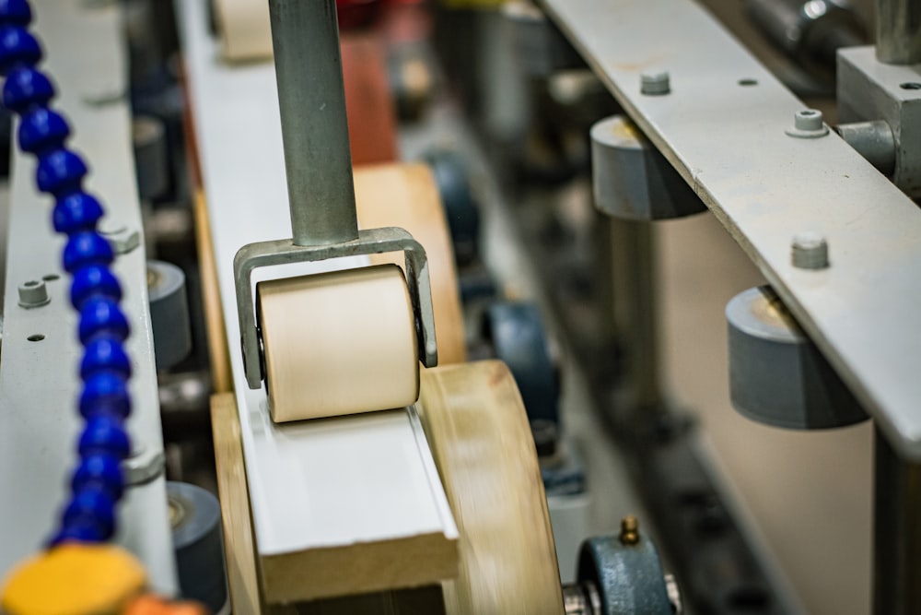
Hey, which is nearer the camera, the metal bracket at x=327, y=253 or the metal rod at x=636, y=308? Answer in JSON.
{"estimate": "metal bracket"}
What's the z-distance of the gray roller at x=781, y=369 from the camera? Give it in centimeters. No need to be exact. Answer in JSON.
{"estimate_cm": 88}
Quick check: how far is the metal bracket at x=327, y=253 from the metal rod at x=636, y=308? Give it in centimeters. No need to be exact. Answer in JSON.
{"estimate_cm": 70}
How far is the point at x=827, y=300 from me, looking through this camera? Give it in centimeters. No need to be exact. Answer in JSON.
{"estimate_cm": 84}
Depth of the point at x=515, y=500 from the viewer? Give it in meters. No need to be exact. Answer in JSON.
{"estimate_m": 0.93}
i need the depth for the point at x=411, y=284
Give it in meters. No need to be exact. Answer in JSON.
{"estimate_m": 0.91}
